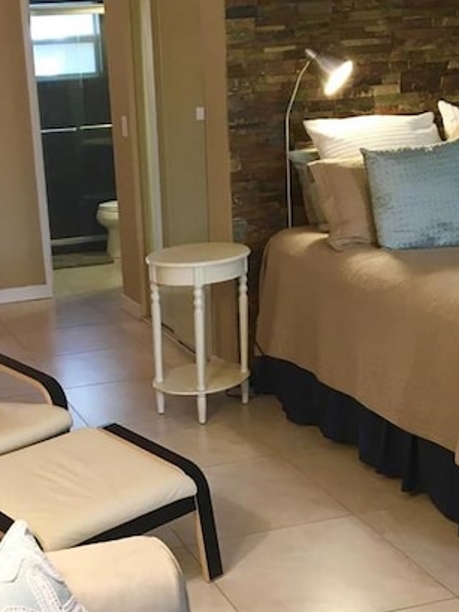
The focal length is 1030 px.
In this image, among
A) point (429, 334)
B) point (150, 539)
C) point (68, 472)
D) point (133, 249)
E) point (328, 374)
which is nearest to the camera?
point (150, 539)

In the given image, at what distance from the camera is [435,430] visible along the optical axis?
3398 mm

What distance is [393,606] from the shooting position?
9.46ft

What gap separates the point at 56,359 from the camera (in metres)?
5.40

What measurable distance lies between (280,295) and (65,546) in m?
2.10

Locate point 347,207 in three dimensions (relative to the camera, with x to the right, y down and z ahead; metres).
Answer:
(0.46, -0.38, 4.14)

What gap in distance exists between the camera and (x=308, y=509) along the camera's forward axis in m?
3.52

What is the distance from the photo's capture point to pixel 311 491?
3672 millimetres

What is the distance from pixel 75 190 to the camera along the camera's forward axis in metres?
8.05

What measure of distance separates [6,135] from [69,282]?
1.25 metres

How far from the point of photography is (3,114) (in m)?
6.54

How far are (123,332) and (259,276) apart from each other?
1.43m

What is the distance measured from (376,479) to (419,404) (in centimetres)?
42

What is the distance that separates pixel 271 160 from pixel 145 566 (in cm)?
299

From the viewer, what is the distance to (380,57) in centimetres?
470

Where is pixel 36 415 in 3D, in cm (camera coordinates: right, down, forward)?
(-64, 36, 340)

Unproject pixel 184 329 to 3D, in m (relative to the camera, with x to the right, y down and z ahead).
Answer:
(-0.24, 0.13, 5.46)

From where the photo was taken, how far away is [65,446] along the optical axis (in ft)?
10.2

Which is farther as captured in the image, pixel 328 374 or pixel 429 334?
pixel 328 374

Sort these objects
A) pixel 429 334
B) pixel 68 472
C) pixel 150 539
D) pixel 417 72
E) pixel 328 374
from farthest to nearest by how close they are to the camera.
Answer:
pixel 417 72
pixel 328 374
pixel 429 334
pixel 68 472
pixel 150 539

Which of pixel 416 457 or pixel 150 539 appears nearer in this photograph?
pixel 150 539

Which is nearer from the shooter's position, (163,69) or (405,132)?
(405,132)

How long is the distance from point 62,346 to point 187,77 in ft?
5.30
